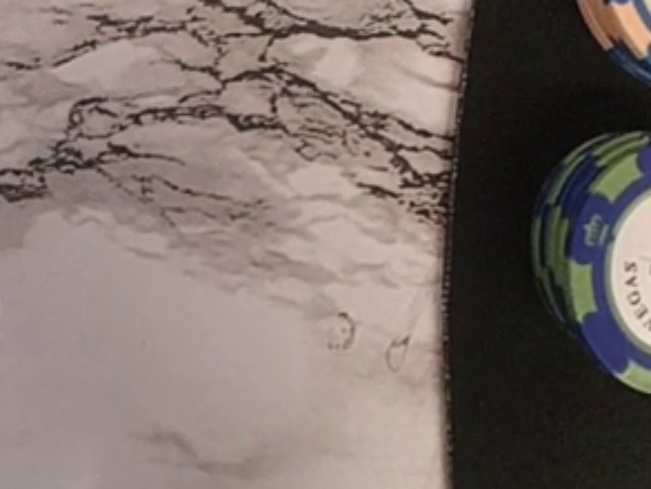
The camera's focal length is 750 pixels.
Operator: Does the surface at x=481, y=347 fall at a range of less than 8 inches from the camera?
Robot: yes
Operator: depth from camera for the surface at x=525, y=301
Robot: 5 inches
Operator: 3 inches — is the surface at x=556, y=301 closer than that to the camera?
Robot: no
Operator: Between the surface at x=481, y=347 and the surface at x=16, y=190, how far is it?
Robot: 3 inches
Operator: How far is the surface at x=163, y=121 located from the surface at x=556, y=301?
Robot: 3 inches
Operator: How much distance separates the camera from the surface at x=569, y=370?
Robot: 5 inches
Operator: How far back from the lens is the surface at x=16, y=190?
Robot: 5 inches
